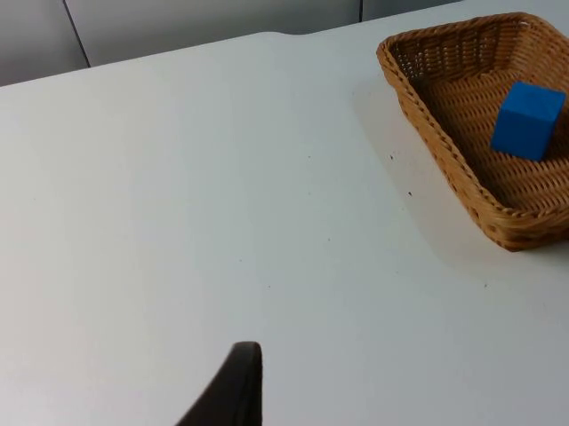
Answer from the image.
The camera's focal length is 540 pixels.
Work out how far the spot at pixel 65,411 is from the camera's viewpoint.
Answer:
16.4 in
Work out how far the spot at pixel 114,236 is from the camera's viewpoint.
Answer:
20.8 in
Work out how far the spot at pixel 59,335 is from the camera's viewpoint.
Answer:
18.2 in
